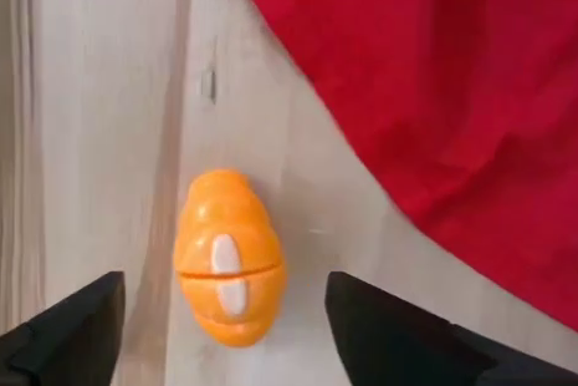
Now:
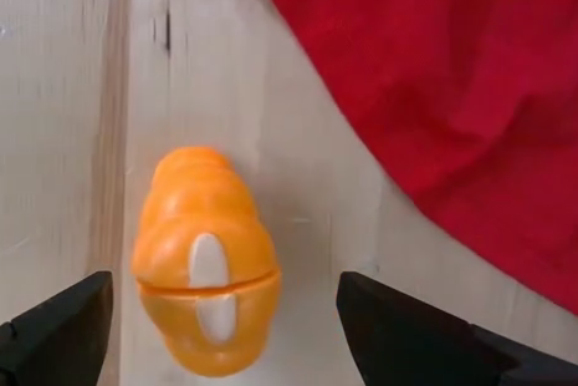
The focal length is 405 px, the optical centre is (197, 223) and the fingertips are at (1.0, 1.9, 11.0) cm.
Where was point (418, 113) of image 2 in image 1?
[412, 149]
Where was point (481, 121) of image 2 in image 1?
[465, 156]
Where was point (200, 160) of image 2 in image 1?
[225, 179]
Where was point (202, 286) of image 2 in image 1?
[221, 273]
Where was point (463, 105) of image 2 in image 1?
[450, 142]
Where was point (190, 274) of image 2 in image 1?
[212, 264]
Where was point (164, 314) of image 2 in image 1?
[194, 293]
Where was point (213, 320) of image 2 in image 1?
[229, 299]
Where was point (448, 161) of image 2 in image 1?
[439, 188]
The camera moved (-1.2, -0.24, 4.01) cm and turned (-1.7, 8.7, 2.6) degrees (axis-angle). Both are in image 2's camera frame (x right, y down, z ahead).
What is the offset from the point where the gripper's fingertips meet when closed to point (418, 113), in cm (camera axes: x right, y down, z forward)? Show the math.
Match in image 1: (412, 149)
Lens distortion: small
Corrected for the turn = (412, 149) rotated by (1.7, -8.7, -2.6) degrees = (336, 134)
Parallax in x = 336 - 418 = -82 px
Pixels from centre = 336 - 197 = 139 px
Depth = (focal length × move right - pixels from centre × move ahead) / parallax = (405 × (-1.2) - 139 × 4.01) / (-82) = (-486 - 557.39) / (-82) = -1043.39 / (-82) = 12.7 cm
Right of the camera = (x - centre x) × depth / focal length = (418 - 197) × 12.7 / 405 = 6.9 cm
Down from the camera = (y - centre y) × depth / focal length = (113 - 223) × 12.7 / 405 = -3.4 cm
From the fingertips = (right, down, depth) - fingertips = (6.9, -3.4, 12.7) - (1.0, 1.9, 11.0) = (5.9, -5.3, 1.7) cm
Would closing now pinch that exact spot? no
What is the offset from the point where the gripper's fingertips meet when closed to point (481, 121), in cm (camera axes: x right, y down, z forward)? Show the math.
Match in image 1: (465, 156)
Lens distortion: small
Corrected for the turn = (465, 156) rotated by (1.7, -8.7, -2.6) degrees = (382, 140)
Parallax in x = 382 - 481 = -99 px
Pixels from centre = 382 - 197 = 185 px
Depth = (focal length × move right - pixels from centre × move ahead) / parallax = (405 × (-1.2) - 185 × 4.01) / (-99) = (-486 - 741.85) / (-99) = -1227.85 / (-99) = 12.4 cm
Right of the camera = (x - centre x) × depth / focal length = (481 - 197) × 12.4 / 405 = 8.7 cm
Down from the camera = (y - centre y) × depth / focal length = (121 - 223) × 12.4 / 405 = -3.1 cm
From the fingertips = (right, down, depth) - fingertips = (8.7, -3.1, 12.4) - (1.0, 1.9, 11.0) = (7.7, -5.0, 1.4) cm
Would closing now pinch that exact spot? no
